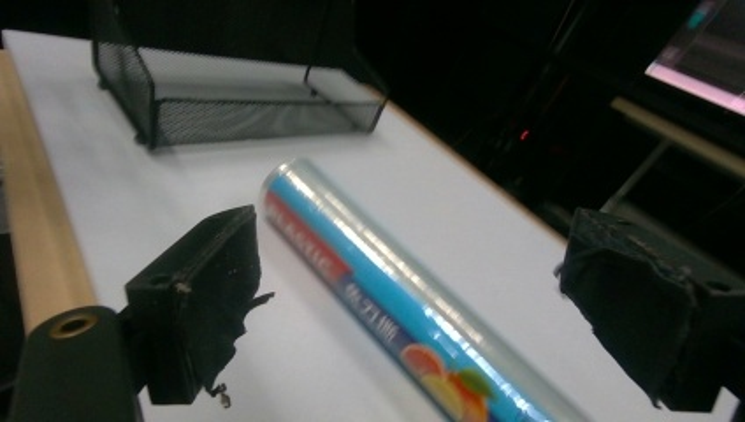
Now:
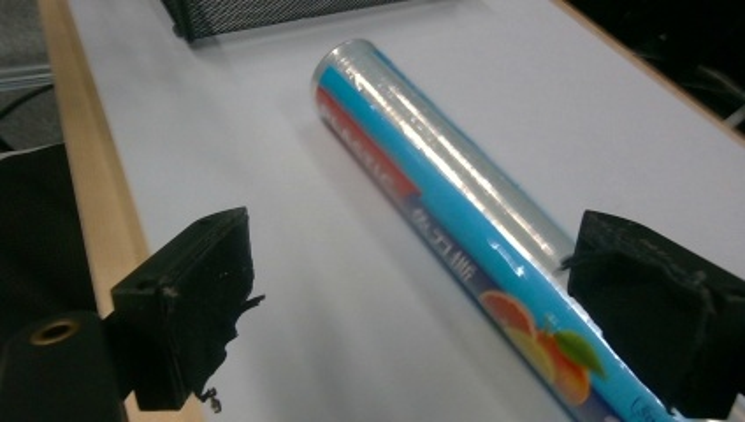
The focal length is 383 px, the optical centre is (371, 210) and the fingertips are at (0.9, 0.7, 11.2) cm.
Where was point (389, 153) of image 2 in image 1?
[326, 242]
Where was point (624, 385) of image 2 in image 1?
[508, 404]
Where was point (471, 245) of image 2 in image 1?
[394, 310]
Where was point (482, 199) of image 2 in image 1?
[401, 275]
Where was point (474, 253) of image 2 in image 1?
[397, 316]
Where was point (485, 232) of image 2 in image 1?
[405, 299]
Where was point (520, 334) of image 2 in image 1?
[433, 379]
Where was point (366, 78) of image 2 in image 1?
[308, 186]
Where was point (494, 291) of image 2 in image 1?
[413, 344]
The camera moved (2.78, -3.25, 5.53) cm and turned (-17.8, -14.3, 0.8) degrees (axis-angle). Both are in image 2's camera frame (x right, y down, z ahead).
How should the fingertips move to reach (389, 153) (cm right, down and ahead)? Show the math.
Same point in image 1: (326, 242)
Lens distortion: small
With the camera's turn undone = (326, 242) rotated by (17.8, 14.3, -0.8) degrees = (423, 121)
Parallax in x = 423 − 389 = 34 px
Pixels from centre = 423 − 371 = 52 px
Depth = (focal length × move right − pixels from centre × move ahead) ÷ parallax = (383 × 2.78 − 52 × 5.53) ÷ 34 = (1064.74 − 287.56) ÷ 34 = 777.18 ÷ 34 = 22.9 cm
Right of the camera = (x − centre x) × depth ÷ focal length = (389 − 371) × 22.9 ÷ 383 = 1.1 cm
Down from the camera = (y − centre y) × depth ÷ focal length = (153 − 210) × 22.9 ÷ 383 = -3.4 cm
Offset = (right, down, depth) − fingertips = (1.1, -3.4, 22.9) − (0.9, 0.7, 11.2) = (0.2, -4.1, 11.7) cm
Between the fingers? no
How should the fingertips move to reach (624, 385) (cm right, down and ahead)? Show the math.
Same point in image 1: (508, 404)
Lens distortion: small
With the camera's turn undone = (508, 404) rotated by (17.8, 14.3, -0.8) degrees = (609, 283)
Parallax in y = 283 − 385 = -102 px
Pixels from centre = 283 − 210 = 73 px
Depth = (focal length × move down − pixels from centre × move ahead) ÷ parallax = (383 × (-3.25) − 73 × 5.53) ÷ (-102) = (-1244.75 − 403.69) ÷ (-102) = -1648.44 ÷ (-102) = 16.2 cm
Right of the camera ≈ 10.8 cm
Down from the camera ≈ 7.5 cm
Offset = (right, down, depth) − fingertips = (10.8, 7.5, 16.2) − (0.9, 0.7, 11.2) = (9.9, 6.8, 5.0) cm
Between the fingers? no
